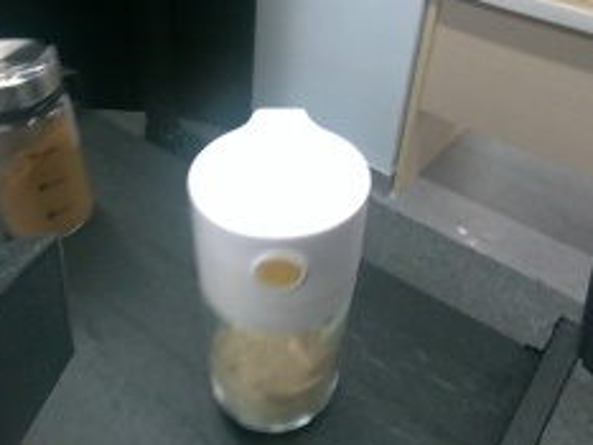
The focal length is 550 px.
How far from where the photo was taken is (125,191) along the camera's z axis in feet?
1.341

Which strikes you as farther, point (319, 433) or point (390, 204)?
point (390, 204)

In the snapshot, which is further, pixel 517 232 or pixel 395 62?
pixel 517 232

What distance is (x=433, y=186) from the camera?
2.107m

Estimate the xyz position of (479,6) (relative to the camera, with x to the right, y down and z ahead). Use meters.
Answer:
(0.493, -0.584, 1.502)

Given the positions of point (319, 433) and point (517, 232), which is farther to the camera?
point (517, 232)

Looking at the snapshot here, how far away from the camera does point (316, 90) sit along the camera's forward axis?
2066mm

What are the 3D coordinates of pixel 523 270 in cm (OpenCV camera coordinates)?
(72.4, 15.5, 179.8)

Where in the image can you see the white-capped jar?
[278,275]

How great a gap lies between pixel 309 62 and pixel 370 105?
285mm

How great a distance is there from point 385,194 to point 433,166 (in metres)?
0.279

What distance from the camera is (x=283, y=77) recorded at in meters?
2.139

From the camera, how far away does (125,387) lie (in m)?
0.293

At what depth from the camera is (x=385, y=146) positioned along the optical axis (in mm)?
1989

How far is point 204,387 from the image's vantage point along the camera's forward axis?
0.298 meters

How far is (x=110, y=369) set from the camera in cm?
29.9

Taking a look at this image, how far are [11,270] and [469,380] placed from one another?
0.286 metres

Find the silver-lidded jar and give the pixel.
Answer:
(16, 141)

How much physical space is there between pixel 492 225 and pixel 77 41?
1.471 m
